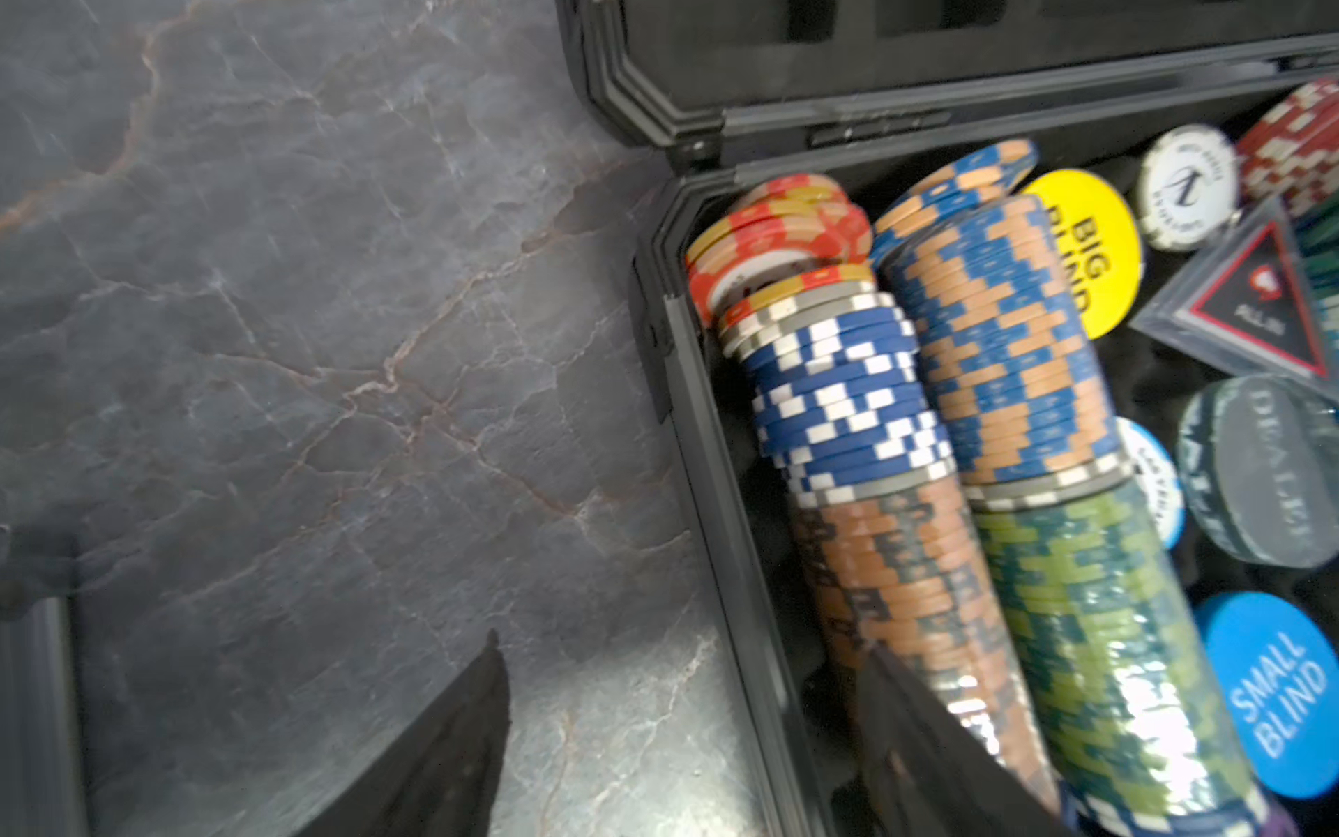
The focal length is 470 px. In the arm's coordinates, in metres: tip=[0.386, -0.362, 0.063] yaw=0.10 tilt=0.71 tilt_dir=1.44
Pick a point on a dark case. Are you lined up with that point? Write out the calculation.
Dark case: pixel (862, 91)
Spot straight below the gripper: (643, 630)
Error right in the image ≈ 0.046 m
Error up in the image ≈ 0.129 m
Image right, in the arm's axes = (cos(yaw), sin(yaw)) = (cos(0.10), sin(0.10)) = (0.995, 0.100)
Image up, in the arm's axes = (-sin(yaw), cos(yaw)) = (-0.100, 0.995)
Move = error right × image right + error up × image up = 0.046 × (0.995, 0.100) + 0.129 × (-0.100, 0.995) = (0.033, 0.133) m
Target = tip + move = (0.386, -0.362) + (0.033, 0.133) = (0.419, -0.229) m
Distance to move = √(0.033² + 0.133²) = 0.137 m
Lined up (within 0.02 m)? 0.137 ≥ 0.02, so no
